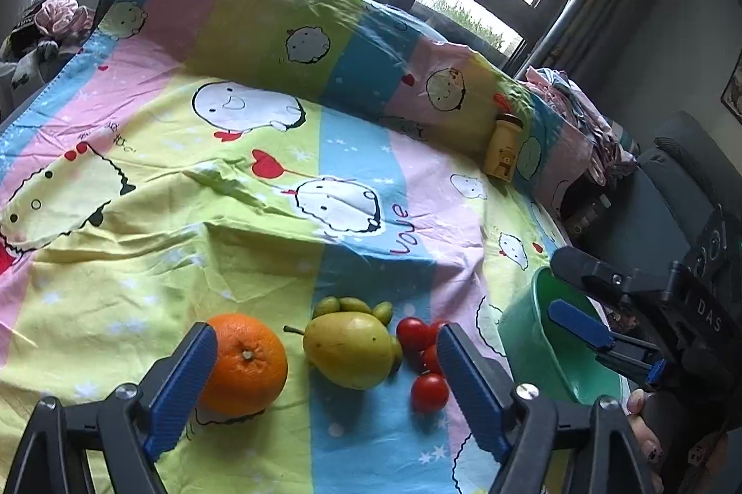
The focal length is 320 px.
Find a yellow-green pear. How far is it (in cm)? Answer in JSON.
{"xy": [349, 350], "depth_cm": 19.2}
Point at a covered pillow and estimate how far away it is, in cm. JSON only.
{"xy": [310, 35], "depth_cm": 45.6}
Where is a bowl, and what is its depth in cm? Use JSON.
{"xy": [536, 343], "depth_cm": 22.3}
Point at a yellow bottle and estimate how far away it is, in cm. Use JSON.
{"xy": [501, 148], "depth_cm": 54.5}
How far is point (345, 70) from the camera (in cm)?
50.2
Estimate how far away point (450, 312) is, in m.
0.296
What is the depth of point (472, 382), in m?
0.081
